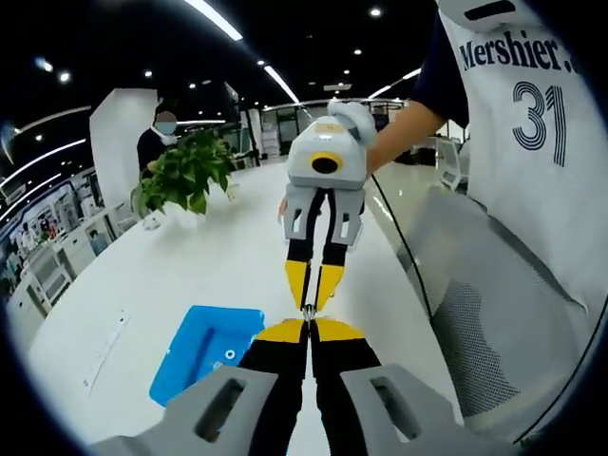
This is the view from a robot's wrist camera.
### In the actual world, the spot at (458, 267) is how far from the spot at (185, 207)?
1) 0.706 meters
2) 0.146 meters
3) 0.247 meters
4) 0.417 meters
1

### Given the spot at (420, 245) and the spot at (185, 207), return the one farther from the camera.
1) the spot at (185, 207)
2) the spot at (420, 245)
1

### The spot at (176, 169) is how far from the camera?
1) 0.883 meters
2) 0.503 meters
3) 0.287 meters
2

